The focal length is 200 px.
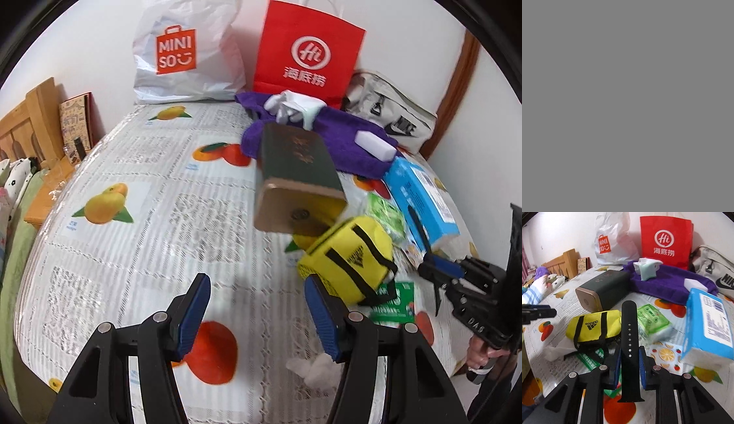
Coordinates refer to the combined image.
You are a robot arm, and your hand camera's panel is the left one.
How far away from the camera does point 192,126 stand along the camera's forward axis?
30.0 cm

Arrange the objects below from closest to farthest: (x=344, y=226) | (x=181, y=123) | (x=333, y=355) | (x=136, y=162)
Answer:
(x=333, y=355)
(x=344, y=226)
(x=136, y=162)
(x=181, y=123)

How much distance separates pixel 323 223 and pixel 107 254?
8.54 inches

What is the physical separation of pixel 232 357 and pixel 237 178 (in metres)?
0.195

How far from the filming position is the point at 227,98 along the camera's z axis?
1.212 ft

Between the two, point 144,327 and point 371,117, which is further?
point 371,117

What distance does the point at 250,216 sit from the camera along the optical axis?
210 millimetres

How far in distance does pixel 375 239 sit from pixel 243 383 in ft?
0.607

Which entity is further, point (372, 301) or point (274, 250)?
point (274, 250)

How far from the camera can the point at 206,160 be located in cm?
25.3

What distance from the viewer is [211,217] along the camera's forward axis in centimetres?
20.1

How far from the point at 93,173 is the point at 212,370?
0.285m

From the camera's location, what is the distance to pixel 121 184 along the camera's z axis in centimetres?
20.4

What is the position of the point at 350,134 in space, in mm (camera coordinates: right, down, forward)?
(217, -214, 394)

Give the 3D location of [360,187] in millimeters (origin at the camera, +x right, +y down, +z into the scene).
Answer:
(160, -61, 282)

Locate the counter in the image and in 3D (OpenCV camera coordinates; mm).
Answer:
[147, 235], at (-108, 9, 175)

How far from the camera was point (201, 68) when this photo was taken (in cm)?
28.1

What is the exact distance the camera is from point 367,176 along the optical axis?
295 millimetres
